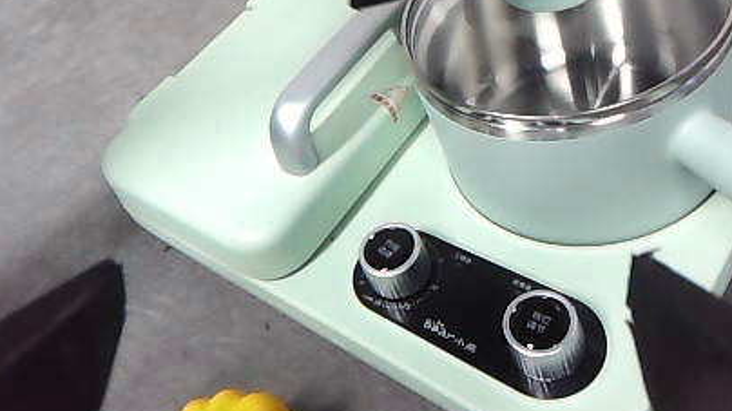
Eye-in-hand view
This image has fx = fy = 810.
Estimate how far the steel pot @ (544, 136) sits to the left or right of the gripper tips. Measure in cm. right: 7.2
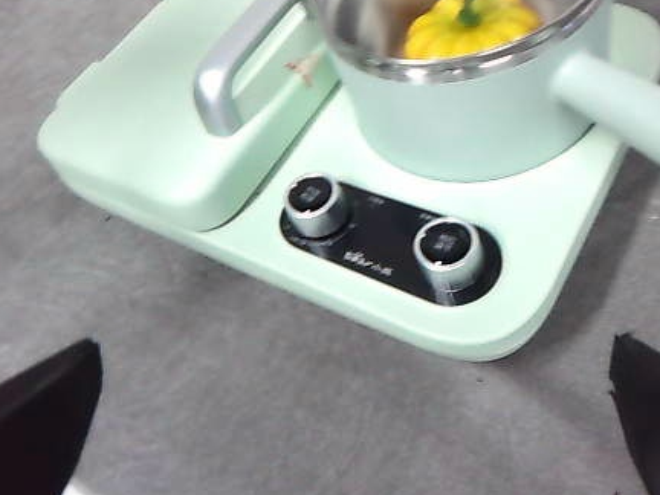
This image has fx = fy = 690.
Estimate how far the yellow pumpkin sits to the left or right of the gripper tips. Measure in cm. right: 6.6
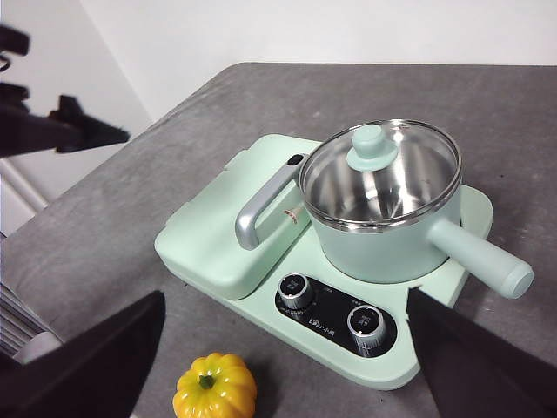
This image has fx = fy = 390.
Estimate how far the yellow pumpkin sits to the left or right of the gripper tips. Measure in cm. left: 6.5
